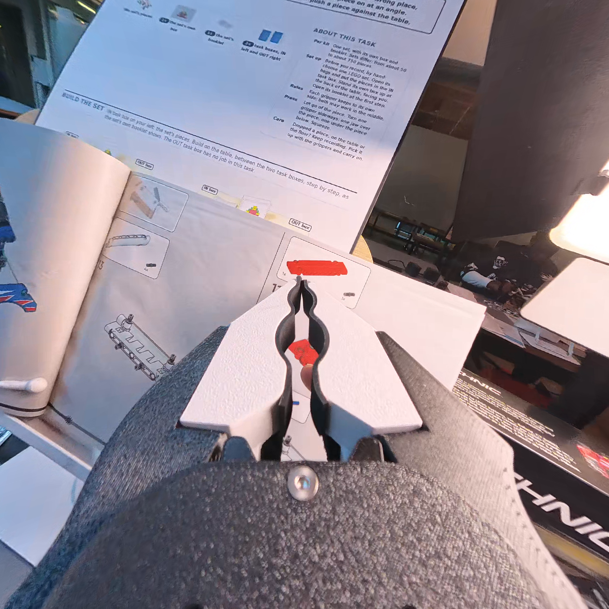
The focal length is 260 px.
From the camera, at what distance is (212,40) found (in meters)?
0.201

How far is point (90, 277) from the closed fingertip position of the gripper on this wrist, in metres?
0.157

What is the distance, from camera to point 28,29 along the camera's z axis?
404.5cm

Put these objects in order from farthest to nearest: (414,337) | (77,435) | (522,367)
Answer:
(522,367) → (77,435) → (414,337)

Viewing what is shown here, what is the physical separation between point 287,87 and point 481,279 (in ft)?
7.302

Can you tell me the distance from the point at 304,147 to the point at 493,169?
122 millimetres

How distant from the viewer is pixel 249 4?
0.664ft

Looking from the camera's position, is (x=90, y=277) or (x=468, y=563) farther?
(x=90, y=277)

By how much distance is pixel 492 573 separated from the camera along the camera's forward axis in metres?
0.039

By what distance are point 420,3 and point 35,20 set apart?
711.3 cm

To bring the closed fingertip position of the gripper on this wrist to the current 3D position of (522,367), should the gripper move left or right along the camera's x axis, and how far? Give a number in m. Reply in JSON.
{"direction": "right", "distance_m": 1.133}

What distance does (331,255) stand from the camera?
0.165 metres

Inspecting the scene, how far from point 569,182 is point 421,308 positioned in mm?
122

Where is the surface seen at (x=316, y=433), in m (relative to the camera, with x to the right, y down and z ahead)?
(0.007, 0.083, 0.164)

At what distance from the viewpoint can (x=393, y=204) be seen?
127.39 inches

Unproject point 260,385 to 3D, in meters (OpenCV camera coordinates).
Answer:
(-0.013, 0.023, 0.074)

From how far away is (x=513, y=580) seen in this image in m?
0.039

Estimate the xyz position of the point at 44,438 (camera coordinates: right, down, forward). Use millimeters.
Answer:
(-178, 92, 175)

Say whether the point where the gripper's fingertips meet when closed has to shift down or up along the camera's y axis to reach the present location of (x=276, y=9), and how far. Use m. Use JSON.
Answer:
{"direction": "up", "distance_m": 0.215}

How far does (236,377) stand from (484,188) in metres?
0.199

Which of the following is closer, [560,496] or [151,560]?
[151,560]

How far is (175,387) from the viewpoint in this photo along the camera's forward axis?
0.073m

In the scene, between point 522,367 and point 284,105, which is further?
point 522,367

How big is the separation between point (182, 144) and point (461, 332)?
234mm

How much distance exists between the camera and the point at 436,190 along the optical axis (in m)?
3.056

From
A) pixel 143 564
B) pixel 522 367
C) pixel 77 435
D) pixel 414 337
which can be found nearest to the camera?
pixel 143 564

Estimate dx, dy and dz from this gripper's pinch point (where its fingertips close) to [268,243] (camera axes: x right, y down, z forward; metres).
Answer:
(-0.023, -0.026, 0.015)
